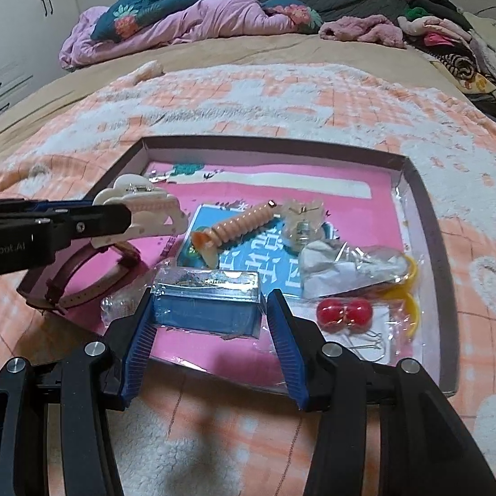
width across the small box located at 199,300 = 2.4 centimetres
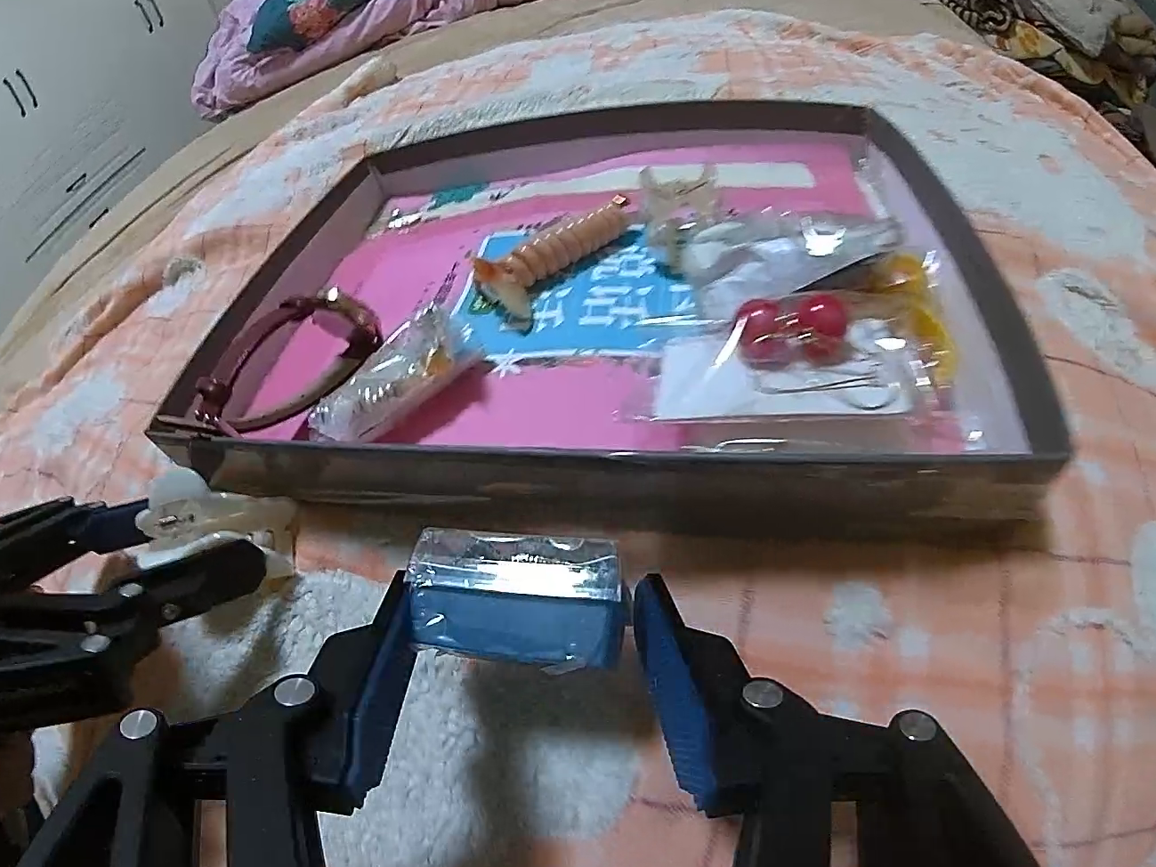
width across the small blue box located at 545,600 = 2.5 centimetres
